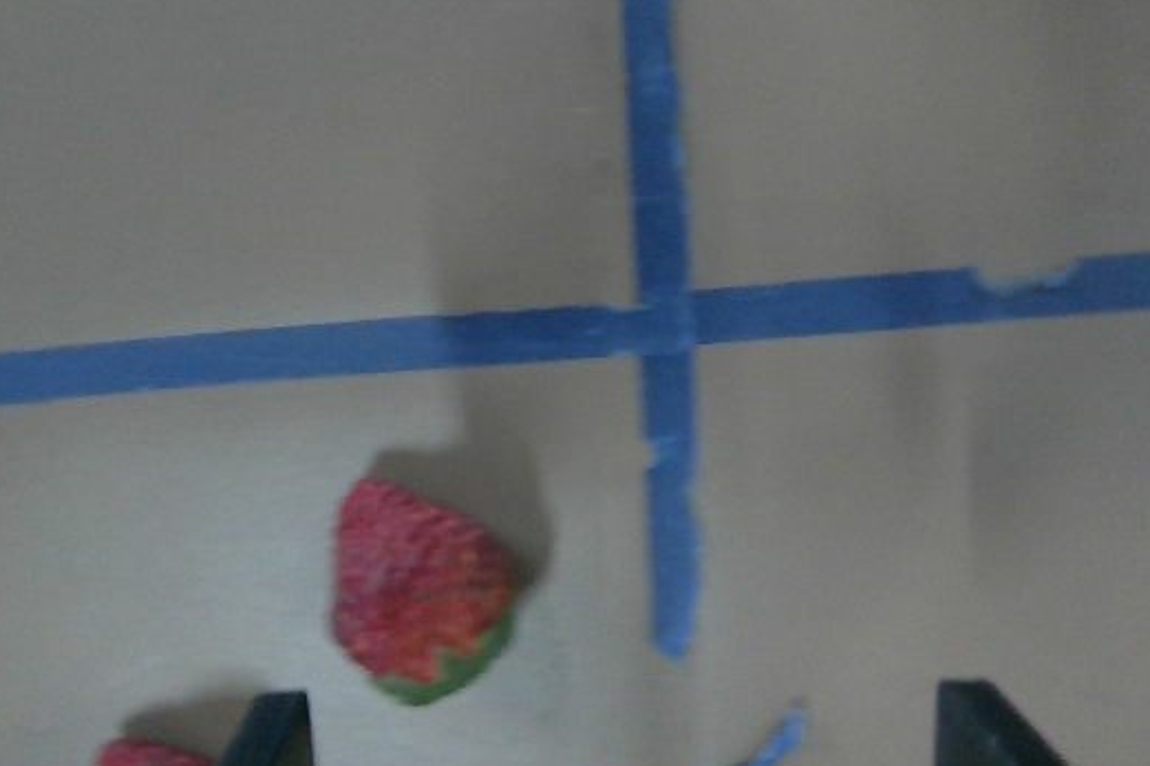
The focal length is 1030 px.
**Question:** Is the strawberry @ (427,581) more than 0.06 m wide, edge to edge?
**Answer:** No.

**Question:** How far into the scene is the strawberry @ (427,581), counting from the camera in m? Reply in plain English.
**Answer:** It's about 0.18 m away.

